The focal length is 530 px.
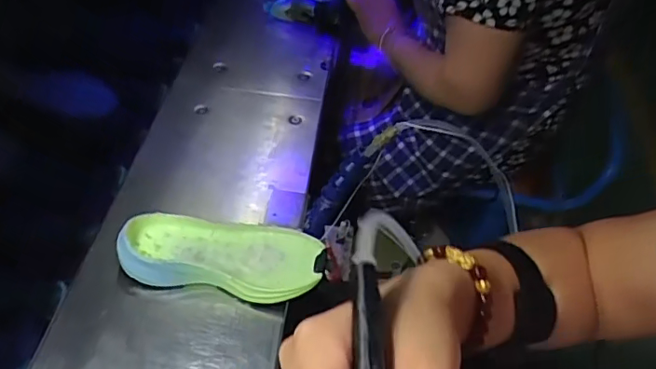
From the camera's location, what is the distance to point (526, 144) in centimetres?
89.1

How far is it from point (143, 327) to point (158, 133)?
29.5 centimetres

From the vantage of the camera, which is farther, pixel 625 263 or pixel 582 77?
pixel 582 77

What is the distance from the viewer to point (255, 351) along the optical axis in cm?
55.1

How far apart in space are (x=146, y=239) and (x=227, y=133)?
0.733 ft

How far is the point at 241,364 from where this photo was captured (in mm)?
538

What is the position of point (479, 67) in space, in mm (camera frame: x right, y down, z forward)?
(210, -162, 740)

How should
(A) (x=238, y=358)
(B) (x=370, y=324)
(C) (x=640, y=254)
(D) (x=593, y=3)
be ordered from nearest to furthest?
(B) (x=370, y=324) → (C) (x=640, y=254) → (A) (x=238, y=358) → (D) (x=593, y=3)

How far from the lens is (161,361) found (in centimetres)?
53.7

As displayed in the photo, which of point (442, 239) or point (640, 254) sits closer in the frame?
point (640, 254)

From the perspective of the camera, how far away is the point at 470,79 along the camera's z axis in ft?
2.500

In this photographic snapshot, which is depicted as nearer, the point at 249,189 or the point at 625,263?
the point at 625,263

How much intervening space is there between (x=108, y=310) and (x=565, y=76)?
0.684m

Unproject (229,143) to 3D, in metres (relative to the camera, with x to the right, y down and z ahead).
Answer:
(-0.140, -0.058, 0.760)

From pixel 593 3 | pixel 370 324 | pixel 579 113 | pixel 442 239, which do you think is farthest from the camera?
pixel 442 239

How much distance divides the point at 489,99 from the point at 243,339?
0.507 metres

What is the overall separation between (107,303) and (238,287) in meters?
0.142

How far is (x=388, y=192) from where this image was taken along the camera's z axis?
995 mm

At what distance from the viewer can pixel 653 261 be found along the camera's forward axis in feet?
1.012

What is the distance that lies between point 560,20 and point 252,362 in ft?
1.881

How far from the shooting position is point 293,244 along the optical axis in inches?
23.82

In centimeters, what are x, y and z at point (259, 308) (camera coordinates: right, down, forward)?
(-7.5, 13.6, 58.3)

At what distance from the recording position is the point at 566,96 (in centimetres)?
80.7
